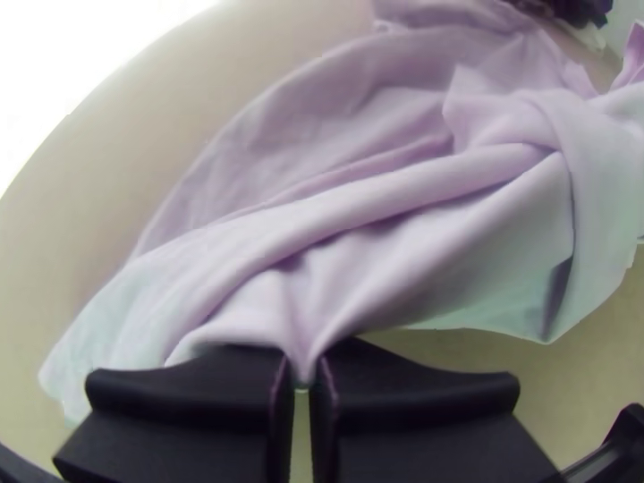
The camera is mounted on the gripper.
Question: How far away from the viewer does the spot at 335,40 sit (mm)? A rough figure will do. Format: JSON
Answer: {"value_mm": 243}

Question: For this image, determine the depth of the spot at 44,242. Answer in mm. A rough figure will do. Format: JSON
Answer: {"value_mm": 199}

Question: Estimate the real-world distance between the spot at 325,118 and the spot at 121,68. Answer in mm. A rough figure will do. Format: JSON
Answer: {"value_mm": 260}

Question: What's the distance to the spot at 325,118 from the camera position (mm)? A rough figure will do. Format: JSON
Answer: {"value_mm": 191}

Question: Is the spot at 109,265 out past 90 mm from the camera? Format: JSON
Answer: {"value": true}

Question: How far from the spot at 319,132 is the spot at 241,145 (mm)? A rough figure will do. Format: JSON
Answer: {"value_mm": 53}

